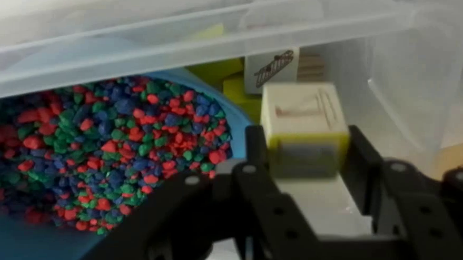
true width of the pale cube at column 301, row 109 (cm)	3
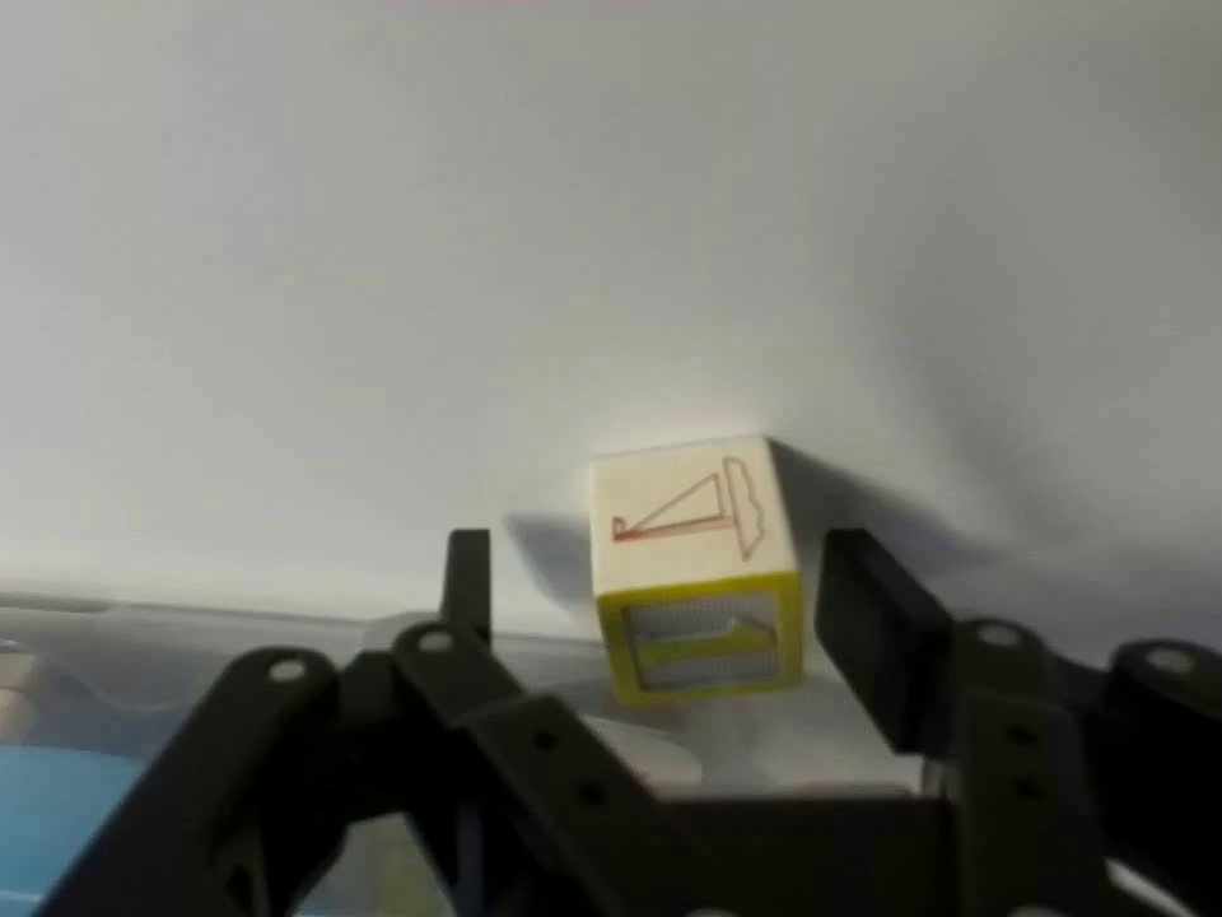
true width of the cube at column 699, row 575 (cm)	3
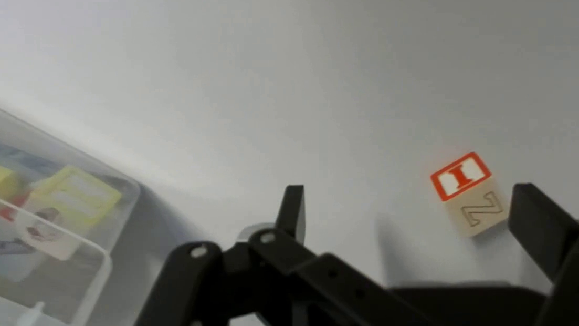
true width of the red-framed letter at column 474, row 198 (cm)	3
